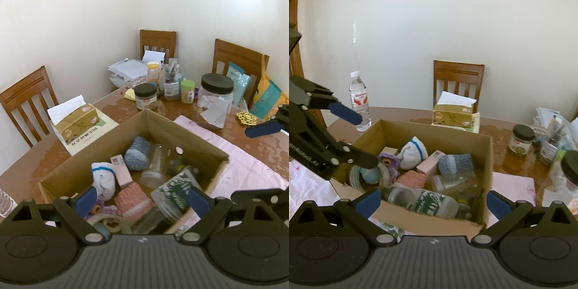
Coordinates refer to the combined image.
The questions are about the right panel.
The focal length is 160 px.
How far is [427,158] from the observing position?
15.65 inches

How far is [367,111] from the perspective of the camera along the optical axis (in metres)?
0.56

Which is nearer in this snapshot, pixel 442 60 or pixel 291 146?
pixel 291 146

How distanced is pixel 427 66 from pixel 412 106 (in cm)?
39.3

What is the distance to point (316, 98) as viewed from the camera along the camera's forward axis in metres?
0.16

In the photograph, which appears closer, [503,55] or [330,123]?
[503,55]

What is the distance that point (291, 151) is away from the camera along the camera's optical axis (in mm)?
92

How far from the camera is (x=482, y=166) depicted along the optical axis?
15.86 inches

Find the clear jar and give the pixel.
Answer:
(451, 179)

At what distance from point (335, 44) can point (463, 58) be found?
1.27 metres

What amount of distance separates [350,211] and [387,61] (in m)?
1.46

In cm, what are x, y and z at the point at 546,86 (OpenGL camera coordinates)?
(89.0, 46.8, -102.7)

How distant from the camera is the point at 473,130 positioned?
21.08 inches

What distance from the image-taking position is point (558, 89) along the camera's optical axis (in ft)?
3.27

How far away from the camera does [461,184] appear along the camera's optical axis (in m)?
0.33

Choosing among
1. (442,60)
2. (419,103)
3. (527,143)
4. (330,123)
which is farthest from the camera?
(330,123)

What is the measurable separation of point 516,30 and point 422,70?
81.1 cm

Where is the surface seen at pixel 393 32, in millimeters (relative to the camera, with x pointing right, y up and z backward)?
(-327, 918, -1097)
